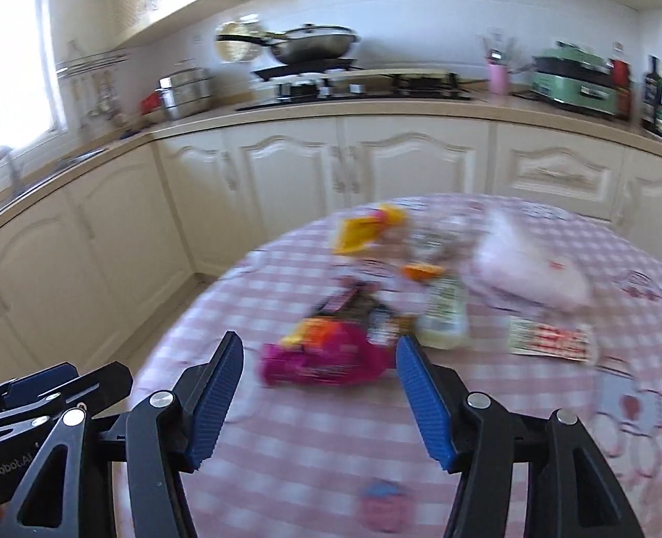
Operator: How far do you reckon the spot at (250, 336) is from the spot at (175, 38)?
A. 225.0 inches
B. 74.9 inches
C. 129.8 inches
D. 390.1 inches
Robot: B
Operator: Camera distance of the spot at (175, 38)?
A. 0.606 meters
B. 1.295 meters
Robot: B
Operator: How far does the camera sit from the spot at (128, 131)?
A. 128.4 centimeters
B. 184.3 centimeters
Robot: A
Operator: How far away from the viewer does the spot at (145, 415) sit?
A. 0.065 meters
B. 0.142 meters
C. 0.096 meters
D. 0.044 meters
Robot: A
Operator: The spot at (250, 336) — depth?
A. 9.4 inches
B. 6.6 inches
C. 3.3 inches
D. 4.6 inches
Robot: A
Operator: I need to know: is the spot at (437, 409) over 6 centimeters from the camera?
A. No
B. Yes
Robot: B
